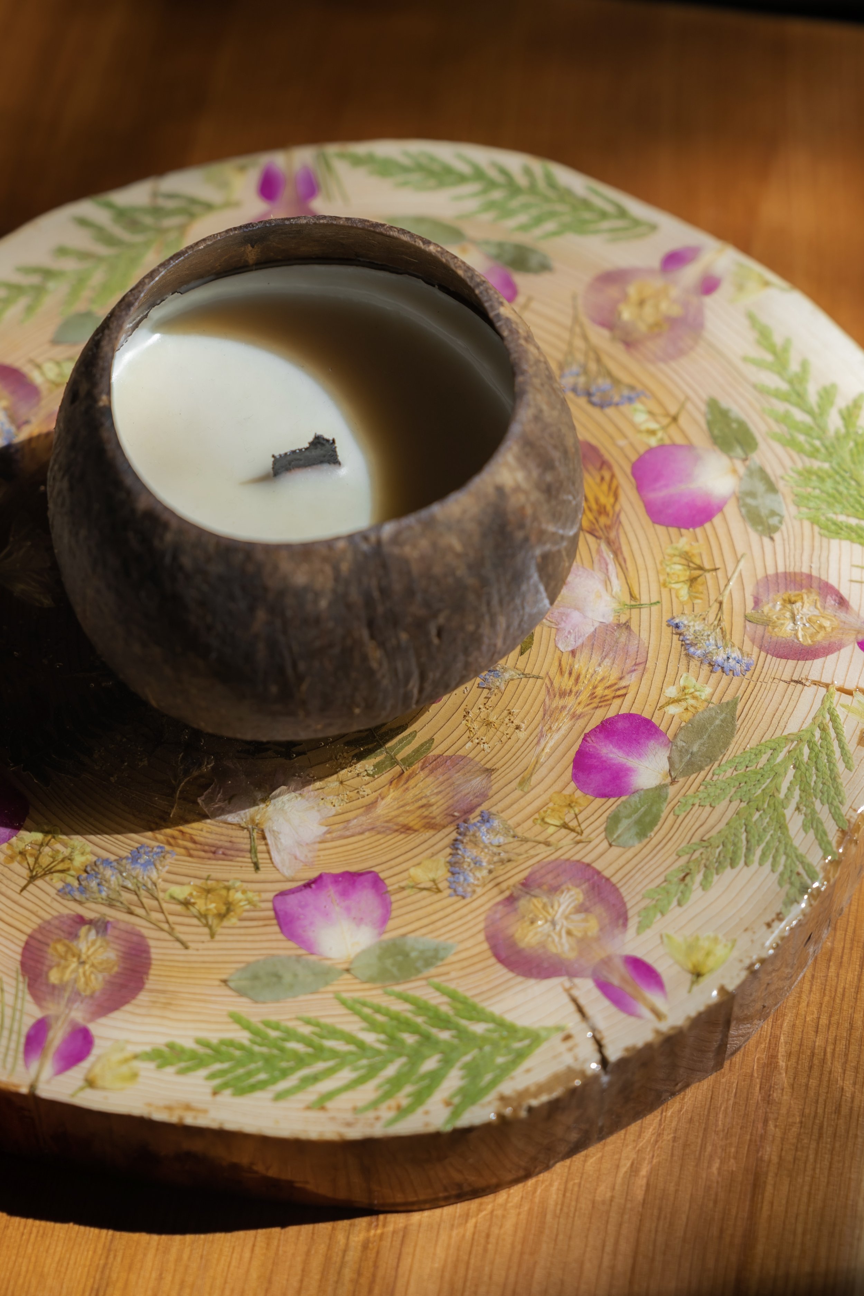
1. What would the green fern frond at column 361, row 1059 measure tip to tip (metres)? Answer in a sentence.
End to end, the green fern frond at column 361, row 1059 spans about 0.091 m.
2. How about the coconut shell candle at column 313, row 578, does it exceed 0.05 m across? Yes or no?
yes
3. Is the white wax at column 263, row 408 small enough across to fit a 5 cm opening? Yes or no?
no
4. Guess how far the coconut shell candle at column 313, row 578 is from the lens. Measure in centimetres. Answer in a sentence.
The coconut shell candle at column 313, row 578 lies at roughly 38.9 cm from the camera.
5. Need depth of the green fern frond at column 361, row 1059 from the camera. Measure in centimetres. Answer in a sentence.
Measured from the camera, the green fern frond at column 361, row 1059 is 40.9 cm away.
